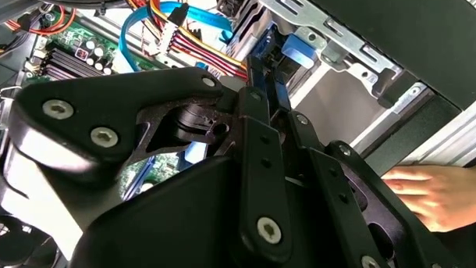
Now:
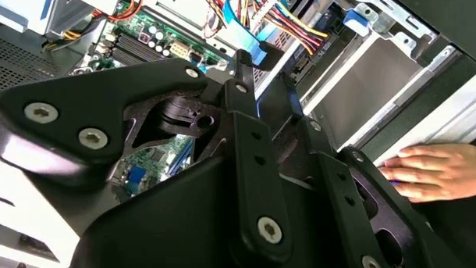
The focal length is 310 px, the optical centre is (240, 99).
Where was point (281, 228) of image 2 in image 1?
on the gripper
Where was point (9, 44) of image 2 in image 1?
out of view
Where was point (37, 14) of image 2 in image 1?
out of view
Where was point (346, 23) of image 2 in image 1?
[284, 50]
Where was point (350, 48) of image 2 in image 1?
[298, 79]
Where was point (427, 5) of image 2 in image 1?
[385, 32]
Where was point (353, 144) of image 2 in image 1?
hidden
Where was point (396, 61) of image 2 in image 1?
[362, 91]
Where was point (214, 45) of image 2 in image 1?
[166, 63]
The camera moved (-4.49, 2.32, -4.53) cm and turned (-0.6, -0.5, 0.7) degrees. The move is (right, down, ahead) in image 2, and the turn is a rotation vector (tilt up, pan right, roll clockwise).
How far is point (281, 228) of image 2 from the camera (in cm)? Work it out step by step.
In image 1: it moves with the camera, so can't triangulate
Estimated depth ≈ 6.7 cm
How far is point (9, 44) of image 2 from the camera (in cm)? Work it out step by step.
In image 1: out of view, so can't triangulate
Estimated depth ≈ 32.4 cm
